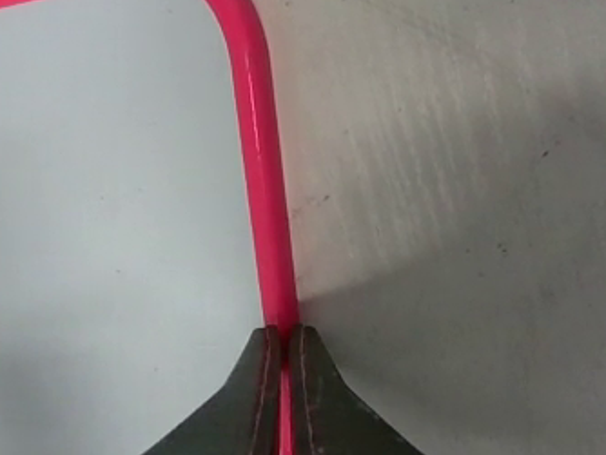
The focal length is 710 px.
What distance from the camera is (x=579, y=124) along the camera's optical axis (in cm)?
10.5

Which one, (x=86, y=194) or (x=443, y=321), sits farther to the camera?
(x=86, y=194)

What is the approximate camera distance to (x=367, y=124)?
0.125 metres

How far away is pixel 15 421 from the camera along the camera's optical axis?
235 millimetres

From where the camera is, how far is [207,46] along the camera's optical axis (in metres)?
0.143

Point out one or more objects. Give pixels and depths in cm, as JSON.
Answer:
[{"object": "board", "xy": [19, 183], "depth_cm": 19.7}]

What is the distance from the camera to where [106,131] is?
6.61 inches

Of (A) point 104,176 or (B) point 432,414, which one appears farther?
(A) point 104,176

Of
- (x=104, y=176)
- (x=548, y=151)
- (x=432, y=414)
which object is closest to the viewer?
(x=548, y=151)

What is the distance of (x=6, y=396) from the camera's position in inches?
9.23

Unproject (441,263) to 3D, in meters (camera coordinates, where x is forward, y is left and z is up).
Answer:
(0.123, -0.024, -0.006)

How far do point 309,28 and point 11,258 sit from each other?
0.418ft

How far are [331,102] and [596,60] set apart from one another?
46mm

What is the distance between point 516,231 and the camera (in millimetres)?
114

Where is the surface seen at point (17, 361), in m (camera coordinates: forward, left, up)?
(0.224, 0.092, -0.043)

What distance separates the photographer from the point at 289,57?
132mm

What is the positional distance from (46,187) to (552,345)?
0.135 m
